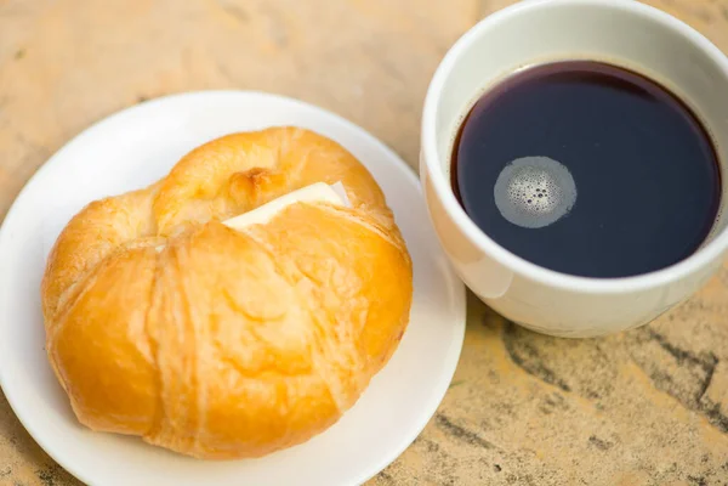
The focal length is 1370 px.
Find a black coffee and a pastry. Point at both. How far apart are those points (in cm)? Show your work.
Black coffee: at (587, 170), depth: about 39.5 cm
Pastry: at (231, 299), depth: about 37.0 cm
Difference across the image: about 10.7 cm
Depth difference = 39.5 - 37.0 = 2.5 cm
Total distance = sqrt(difference across the image^2 + depth difference^2) = sqrt(10.7^2 + 2.5^2) = 11.0 cm
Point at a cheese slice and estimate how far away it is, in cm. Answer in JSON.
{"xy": [289, 199], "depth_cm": 39.2}
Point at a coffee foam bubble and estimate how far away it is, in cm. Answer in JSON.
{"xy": [534, 192], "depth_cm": 39.4}
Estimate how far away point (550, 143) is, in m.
0.40
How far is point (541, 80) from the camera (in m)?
0.41
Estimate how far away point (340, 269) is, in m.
0.38
